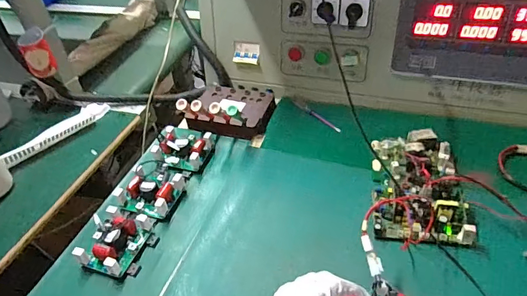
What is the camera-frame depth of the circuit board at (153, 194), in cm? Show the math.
Opposite edges: (116, 187), (169, 220)
Actual size parallel to the image plane ≈ 9.6 cm
Size in the image = √((169 - 116)² + (220 - 187)²) = 62 px
Focal length ≈ 410 px
Depth = focal length · actual size / size in the image = 410 · 9.6 / 62 = 63.5 cm
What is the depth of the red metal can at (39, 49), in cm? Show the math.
Opposite edges: (27, 30), (47, 77)
Actual size parallel to the image plane ≈ 10.2 cm
Size in the image = √((47 - 27)² + (77 - 30)²) = 51 px
Depth = focal length · actual size / size in the image = 410 · 10.2 / 51 = 82.0 cm
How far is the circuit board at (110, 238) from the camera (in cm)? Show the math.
Opposite edges: (141, 213), (105, 275)
Actual size parallel to the image plane ≈ 9.9 cm
Size in the image = √((141 - 105)² + (275 - 213)²) = 72 px
Depth = focal length · actual size / size in the image = 410 · 9.9 / 72 = 56.4 cm
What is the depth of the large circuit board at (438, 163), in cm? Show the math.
Opposite edges: (428, 128), (428, 243)
Actual size parallel to the image plane ≈ 16.6 cm
Size in the image = 243 - 128 = 115 px
Depth = focal length · actual size / size in the image = 410 · 16.6 / 115 = 59.2 cm
